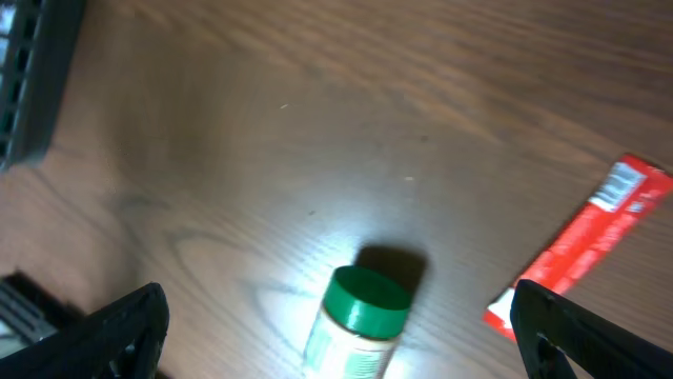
> Which direction, left or right, is a sideways-moving arm going if it passes over the red packet at (636, 185) before the green-lidded jar?
1: right
2: left
2
> If a robot sorting these two by position mixed up its rule and ordered them right-to-left instead of left-to-right, which comes first, the red packet at (636, 185) or the green-lidded jar?
1: the green-lidded jar
2: the red packet
2
